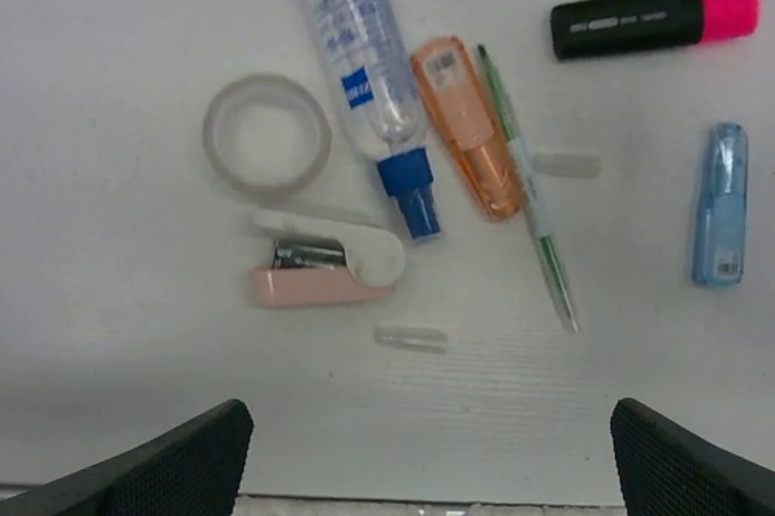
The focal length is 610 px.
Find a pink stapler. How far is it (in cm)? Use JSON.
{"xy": [326, 263], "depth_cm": 25.9}
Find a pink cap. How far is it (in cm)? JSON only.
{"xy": [730, 3], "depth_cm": 29.2}
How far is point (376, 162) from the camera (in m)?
0.265
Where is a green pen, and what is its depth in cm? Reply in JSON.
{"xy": [536, 213], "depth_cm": 29.6}
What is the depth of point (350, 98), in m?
0.251
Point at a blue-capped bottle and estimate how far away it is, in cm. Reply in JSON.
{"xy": [350, 11], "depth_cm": 23.9}
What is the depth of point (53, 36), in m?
0.238
